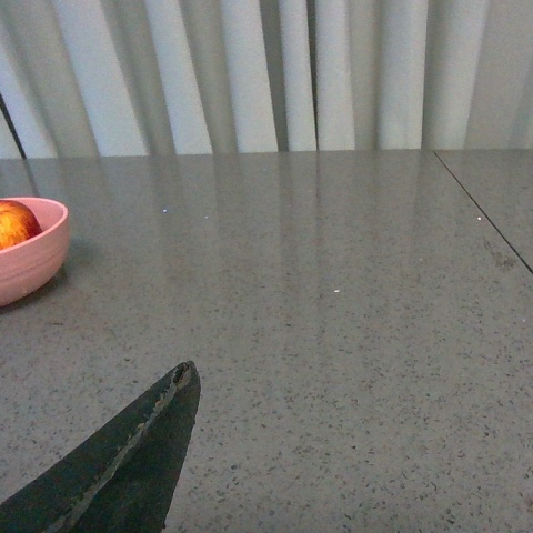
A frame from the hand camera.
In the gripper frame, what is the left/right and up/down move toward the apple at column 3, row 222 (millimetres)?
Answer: You'd move 265 mm left and 69 mm down.
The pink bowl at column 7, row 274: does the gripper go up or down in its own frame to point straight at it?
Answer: Move the gripper down.
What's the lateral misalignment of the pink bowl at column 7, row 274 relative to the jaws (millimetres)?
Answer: It's 238 mm left.
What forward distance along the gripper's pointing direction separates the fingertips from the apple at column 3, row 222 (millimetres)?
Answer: Roughly 241 mm ahead of the tips.
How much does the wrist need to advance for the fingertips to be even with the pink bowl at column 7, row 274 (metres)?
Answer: Approximately 0.193 m.
